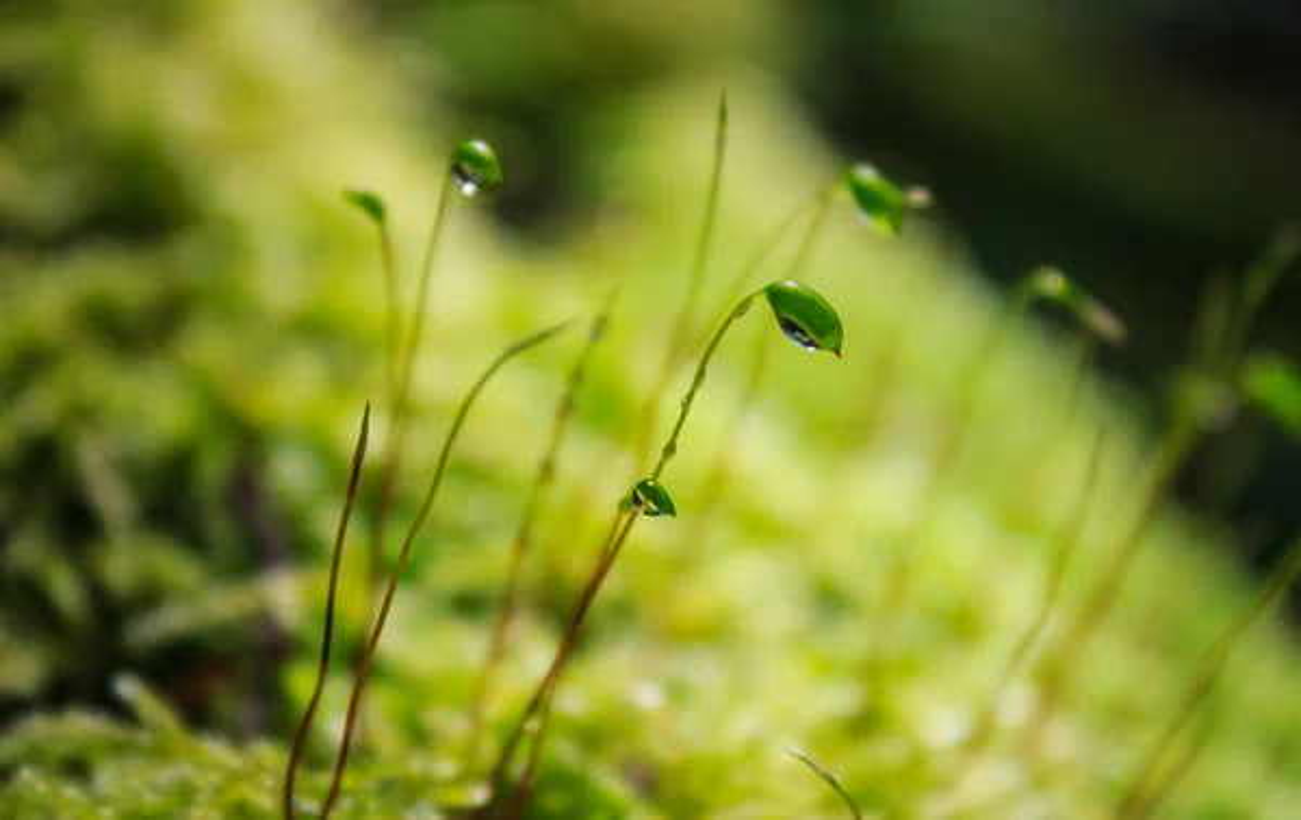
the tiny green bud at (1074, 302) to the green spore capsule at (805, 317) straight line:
1.7 centimeters
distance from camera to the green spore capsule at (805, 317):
4.9 centimeters
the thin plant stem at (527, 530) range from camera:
6.2 centimeters
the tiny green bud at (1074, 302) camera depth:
6.1 centimeters
